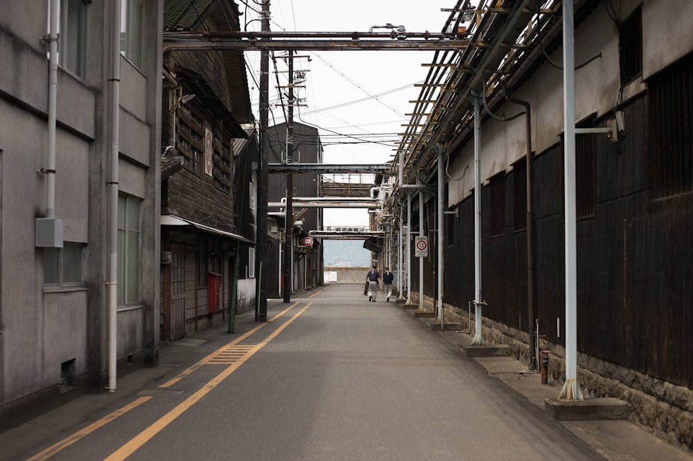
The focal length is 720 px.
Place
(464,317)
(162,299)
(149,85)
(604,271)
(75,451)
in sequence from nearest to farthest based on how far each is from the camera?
(75,451) < (604,271) < (149,85) < (162,299) < (464,317)

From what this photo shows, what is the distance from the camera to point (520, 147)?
13.7 metres

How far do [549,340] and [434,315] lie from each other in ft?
46.6

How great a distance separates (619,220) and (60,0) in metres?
7.76

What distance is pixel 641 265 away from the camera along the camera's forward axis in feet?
25.4

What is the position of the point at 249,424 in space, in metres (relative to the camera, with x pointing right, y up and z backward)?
(-1.07, -2.13, -7.84)

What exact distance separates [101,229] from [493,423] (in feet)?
20.3

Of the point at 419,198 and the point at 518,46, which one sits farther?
the point at 419,198

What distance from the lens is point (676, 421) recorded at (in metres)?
6.75

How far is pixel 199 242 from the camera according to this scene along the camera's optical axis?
814 inches

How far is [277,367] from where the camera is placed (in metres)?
12.6

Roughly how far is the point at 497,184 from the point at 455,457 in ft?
34.9

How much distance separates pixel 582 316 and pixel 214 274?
14.8m

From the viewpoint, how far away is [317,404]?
356 inches

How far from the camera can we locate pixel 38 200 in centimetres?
855

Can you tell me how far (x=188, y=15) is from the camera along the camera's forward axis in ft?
66.1

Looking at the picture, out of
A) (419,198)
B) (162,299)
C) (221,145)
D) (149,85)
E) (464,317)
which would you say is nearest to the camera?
(149,85)

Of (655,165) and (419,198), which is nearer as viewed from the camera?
(655,165)

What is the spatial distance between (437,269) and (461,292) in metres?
4.92

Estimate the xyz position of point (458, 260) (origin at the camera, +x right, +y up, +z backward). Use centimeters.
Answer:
(329, -88, -2102)

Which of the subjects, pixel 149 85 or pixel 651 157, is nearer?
pixel 651 157

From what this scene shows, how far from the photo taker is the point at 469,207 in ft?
63.7

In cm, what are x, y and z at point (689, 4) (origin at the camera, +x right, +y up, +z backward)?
(322, 212, -671)
